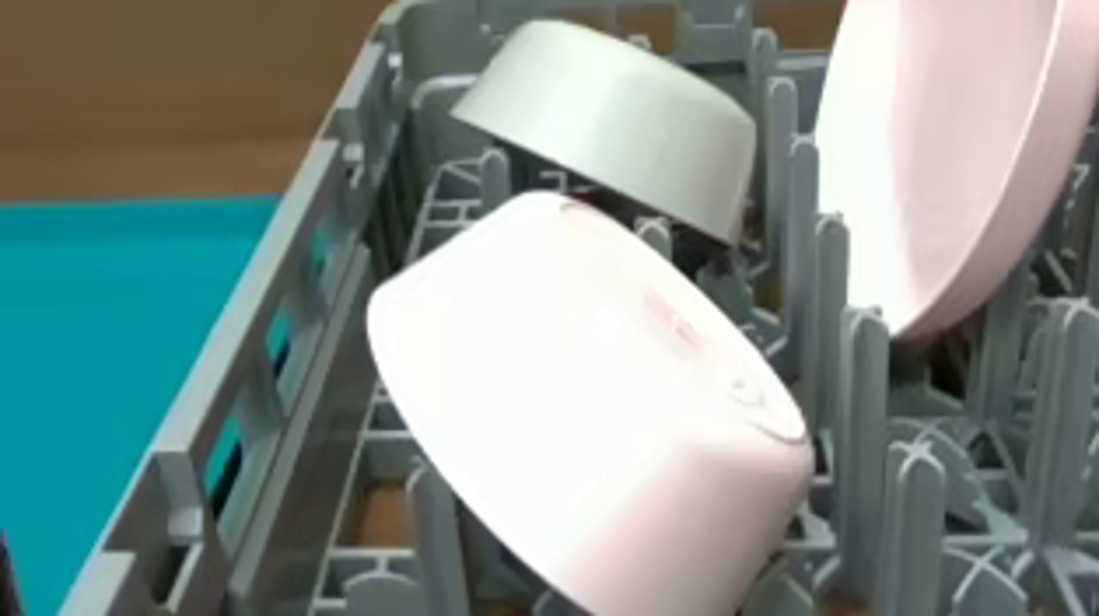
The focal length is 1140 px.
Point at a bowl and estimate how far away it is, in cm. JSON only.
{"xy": [596, 407], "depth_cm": 23.5}
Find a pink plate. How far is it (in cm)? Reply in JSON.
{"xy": [974, 22], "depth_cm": 37.8}
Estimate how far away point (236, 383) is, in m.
0.277
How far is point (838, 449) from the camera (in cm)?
30.8
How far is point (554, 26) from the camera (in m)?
0.407
